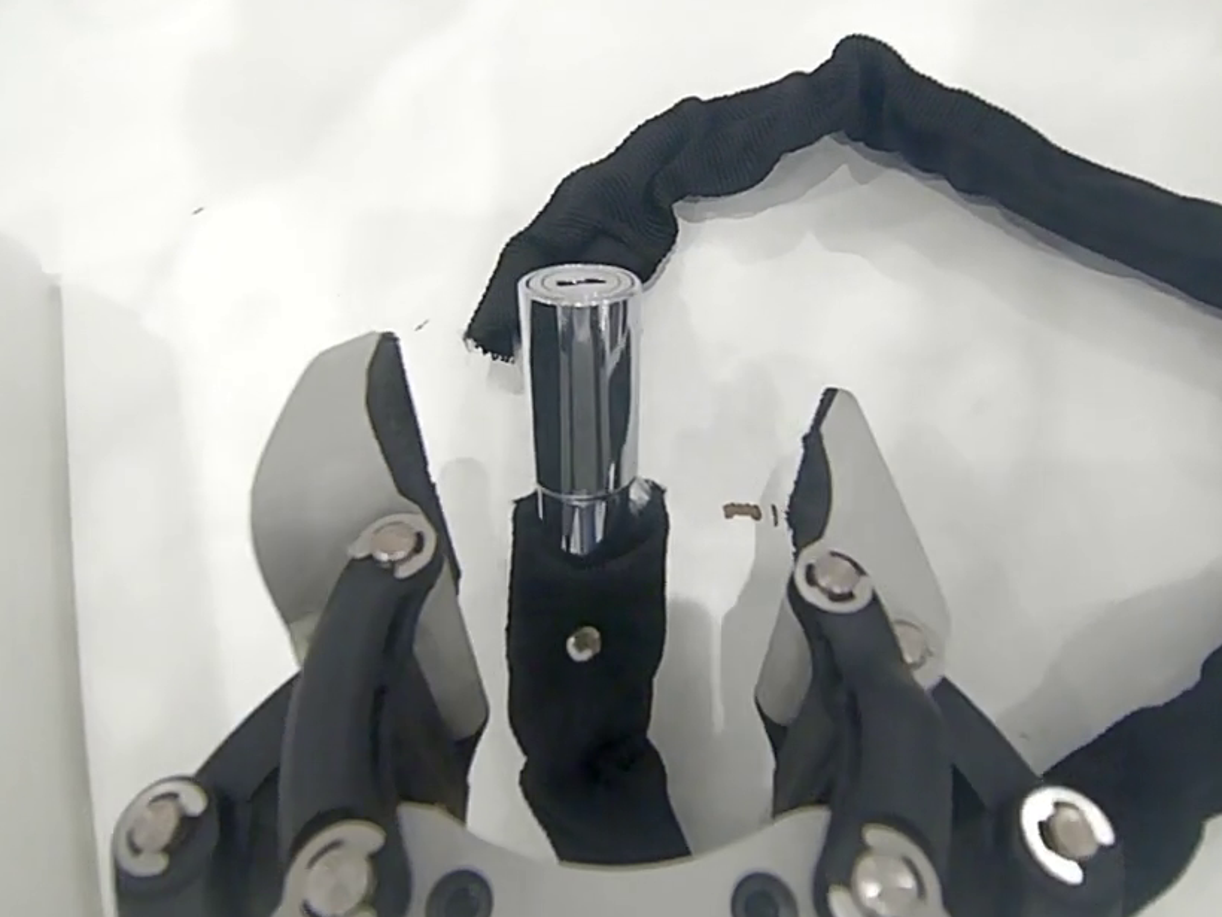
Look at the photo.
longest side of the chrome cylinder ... 0.043m.
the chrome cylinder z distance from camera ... 0.099m.
